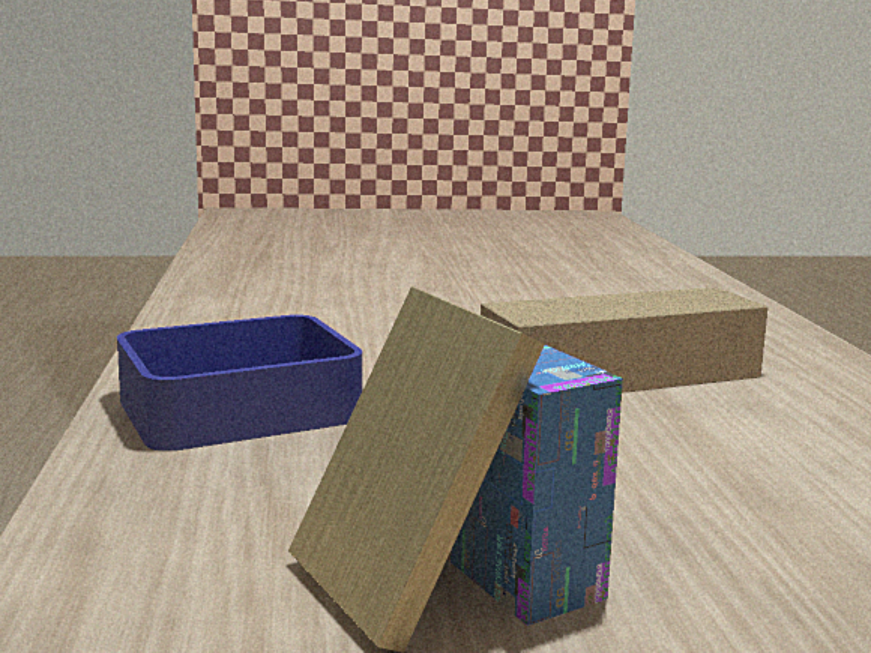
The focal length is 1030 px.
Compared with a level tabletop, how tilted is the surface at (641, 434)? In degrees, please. 0
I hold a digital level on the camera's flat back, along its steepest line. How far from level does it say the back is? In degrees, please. 74
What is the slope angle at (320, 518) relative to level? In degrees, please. 62
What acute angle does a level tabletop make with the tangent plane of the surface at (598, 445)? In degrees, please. 90
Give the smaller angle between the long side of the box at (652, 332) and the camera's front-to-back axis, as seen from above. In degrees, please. 70
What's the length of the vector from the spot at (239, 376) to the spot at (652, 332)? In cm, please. 30.9
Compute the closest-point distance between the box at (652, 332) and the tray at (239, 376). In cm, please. 11.0
